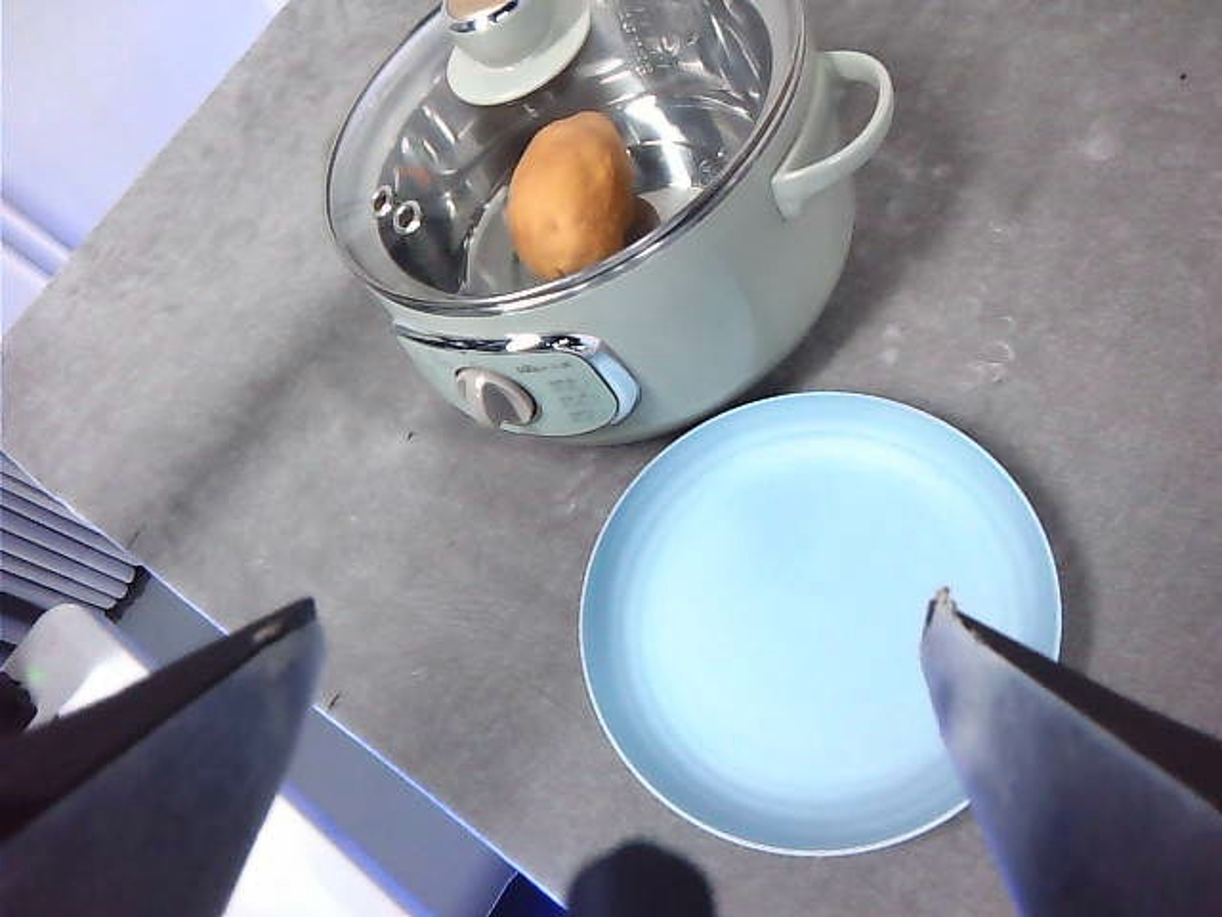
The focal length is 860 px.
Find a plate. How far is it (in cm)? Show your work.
Position in the image: (823, 612)
Opposite edges: (686, 817), (940, 420)
Apparent span = sqrt((940 - 686)^2 + (817 - 420)^2) = 471 px
True span ≈ 19.9 cm
Distance = focal length * true span / apparent span = 860 * 19.9 / 471 = 36.3 cm
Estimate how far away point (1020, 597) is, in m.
0.346
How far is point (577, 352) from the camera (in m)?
0.363
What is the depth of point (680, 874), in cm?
35.4
